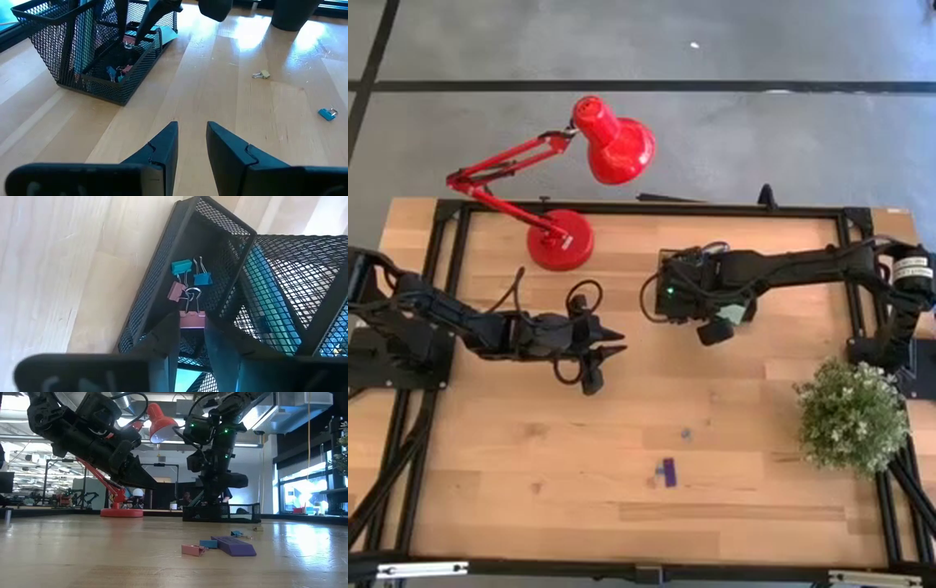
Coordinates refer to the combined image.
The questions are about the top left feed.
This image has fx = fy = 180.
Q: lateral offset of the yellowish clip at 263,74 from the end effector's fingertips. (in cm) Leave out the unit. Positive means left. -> -12
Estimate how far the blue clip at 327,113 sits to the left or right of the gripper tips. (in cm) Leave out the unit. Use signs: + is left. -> -18
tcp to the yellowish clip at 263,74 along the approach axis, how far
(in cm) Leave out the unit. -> 17
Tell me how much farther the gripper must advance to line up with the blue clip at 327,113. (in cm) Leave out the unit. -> 10
